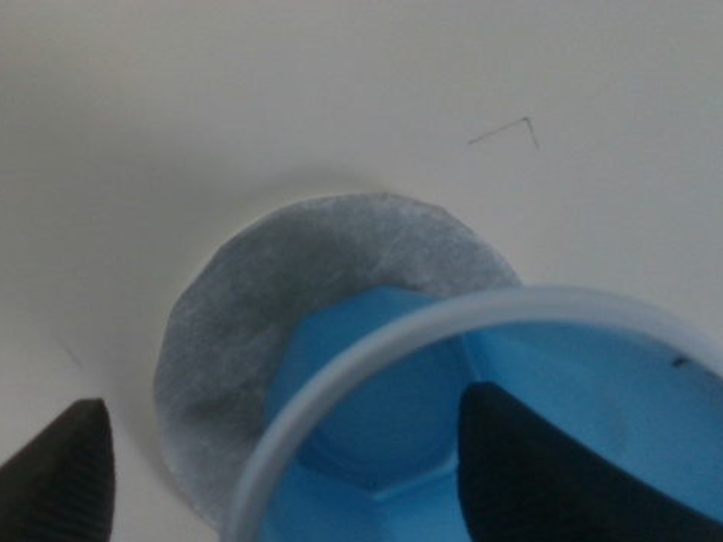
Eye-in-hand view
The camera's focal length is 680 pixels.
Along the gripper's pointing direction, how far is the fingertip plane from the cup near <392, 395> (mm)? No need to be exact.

35mm

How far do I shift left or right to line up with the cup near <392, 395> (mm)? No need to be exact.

right: 24mm

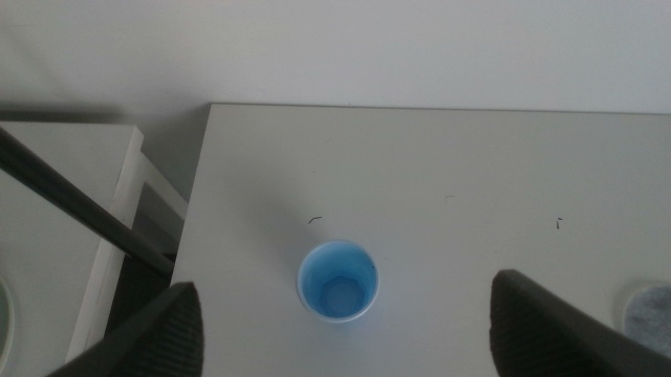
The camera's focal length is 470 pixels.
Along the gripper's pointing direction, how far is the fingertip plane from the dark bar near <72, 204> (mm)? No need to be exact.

216mm

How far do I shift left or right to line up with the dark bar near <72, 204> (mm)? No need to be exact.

left: 192mm

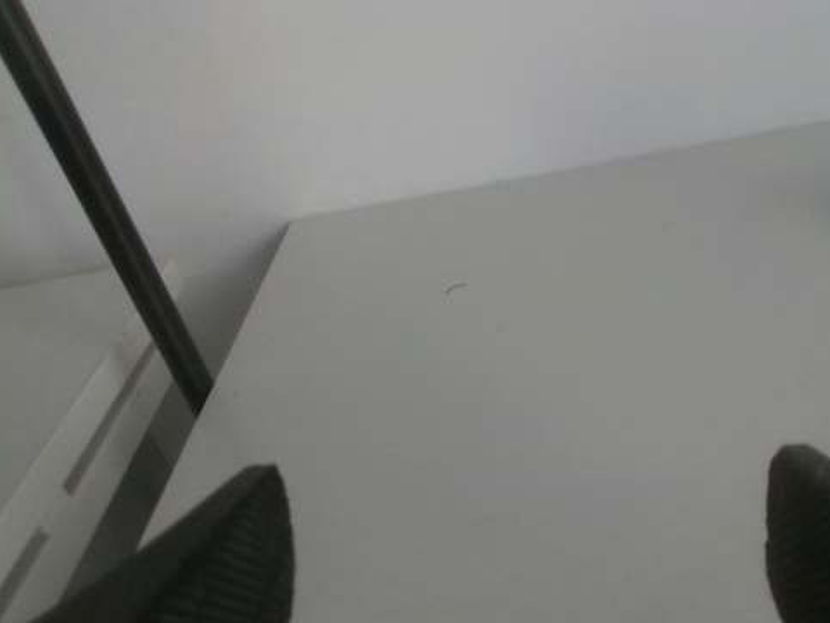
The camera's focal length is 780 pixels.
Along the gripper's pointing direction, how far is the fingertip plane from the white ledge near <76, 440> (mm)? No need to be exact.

314mm

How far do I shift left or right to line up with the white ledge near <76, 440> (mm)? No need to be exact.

left: 263mm

